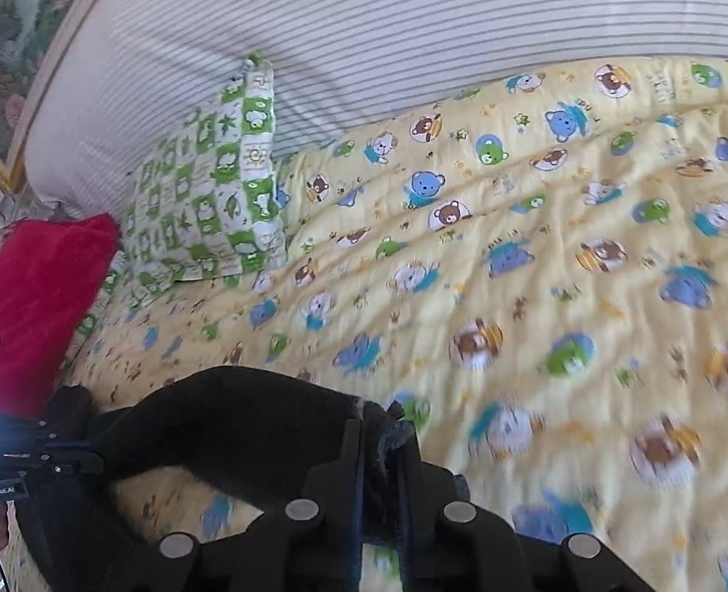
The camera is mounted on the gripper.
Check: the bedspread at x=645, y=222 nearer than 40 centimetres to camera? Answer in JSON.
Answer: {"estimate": true}
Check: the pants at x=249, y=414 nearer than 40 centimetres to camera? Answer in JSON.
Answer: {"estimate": true}
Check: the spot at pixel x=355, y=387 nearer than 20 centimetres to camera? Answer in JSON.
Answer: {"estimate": false}
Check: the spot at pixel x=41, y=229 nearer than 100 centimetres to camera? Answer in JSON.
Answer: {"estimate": true}
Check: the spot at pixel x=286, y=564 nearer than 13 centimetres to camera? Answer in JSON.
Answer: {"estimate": true}
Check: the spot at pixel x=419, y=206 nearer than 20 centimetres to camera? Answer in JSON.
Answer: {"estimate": false}
